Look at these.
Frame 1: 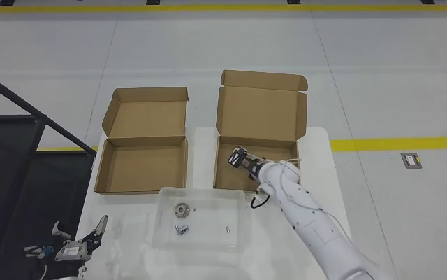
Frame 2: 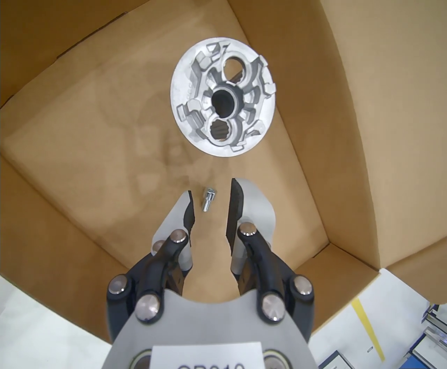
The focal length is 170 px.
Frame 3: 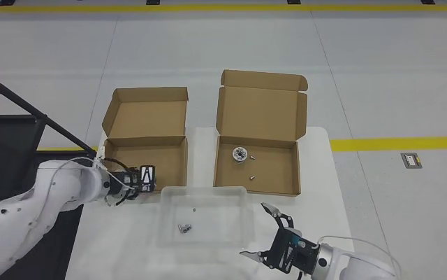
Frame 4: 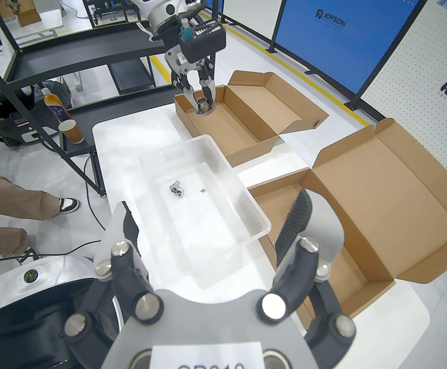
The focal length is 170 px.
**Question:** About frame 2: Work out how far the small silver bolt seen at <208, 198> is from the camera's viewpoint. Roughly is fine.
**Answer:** Depth: 15 centimetres.

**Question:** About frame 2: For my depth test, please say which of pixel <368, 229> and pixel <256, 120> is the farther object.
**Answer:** Looks like pixel <368, 229>.

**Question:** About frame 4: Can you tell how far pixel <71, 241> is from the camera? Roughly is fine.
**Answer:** It's roughly 91 centimetres from the lens.

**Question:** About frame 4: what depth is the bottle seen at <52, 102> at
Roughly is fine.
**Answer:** I'd estimate 72 centimetres.

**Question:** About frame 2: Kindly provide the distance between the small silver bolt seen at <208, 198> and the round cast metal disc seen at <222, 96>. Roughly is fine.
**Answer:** Just about 9 centimetres.

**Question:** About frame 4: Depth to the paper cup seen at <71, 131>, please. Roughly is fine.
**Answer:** 74 centimetres, roughly.

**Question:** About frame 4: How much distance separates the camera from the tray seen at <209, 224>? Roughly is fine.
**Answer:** Around 42 centimetres.

